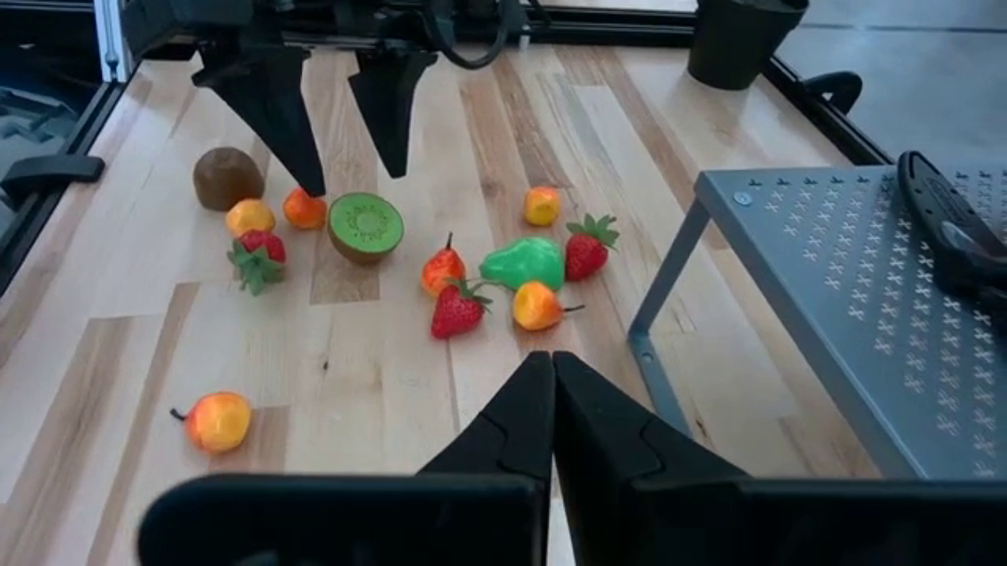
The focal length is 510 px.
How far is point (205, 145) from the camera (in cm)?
44.1
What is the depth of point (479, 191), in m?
0.439
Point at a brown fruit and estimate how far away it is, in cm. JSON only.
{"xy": [228, 181], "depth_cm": 37.9}
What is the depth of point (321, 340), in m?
0.324
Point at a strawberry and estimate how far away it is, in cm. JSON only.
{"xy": [592, 238], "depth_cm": 37.7}
